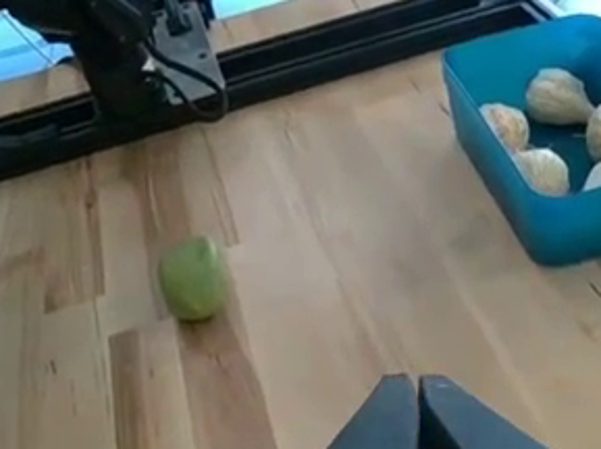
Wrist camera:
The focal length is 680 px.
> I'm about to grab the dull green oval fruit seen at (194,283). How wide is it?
4.1 cm
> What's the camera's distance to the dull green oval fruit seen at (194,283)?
42.0 cm
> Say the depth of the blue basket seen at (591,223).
39.7 cm
